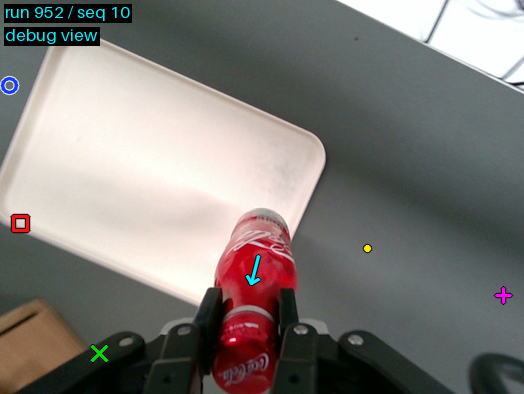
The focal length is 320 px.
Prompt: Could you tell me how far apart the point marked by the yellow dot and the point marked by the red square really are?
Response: 47.1 centimetres.

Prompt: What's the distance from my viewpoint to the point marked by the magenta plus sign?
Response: 43.9 centimetres.

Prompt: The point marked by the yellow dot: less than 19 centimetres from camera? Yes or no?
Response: No.

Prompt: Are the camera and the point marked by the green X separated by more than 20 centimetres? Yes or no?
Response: No.

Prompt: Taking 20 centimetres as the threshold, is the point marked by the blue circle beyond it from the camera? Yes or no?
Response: Yes.

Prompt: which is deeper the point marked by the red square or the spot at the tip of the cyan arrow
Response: The point marked by the red square.

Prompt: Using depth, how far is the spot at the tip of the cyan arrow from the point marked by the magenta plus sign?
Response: 45.2 centimetres.

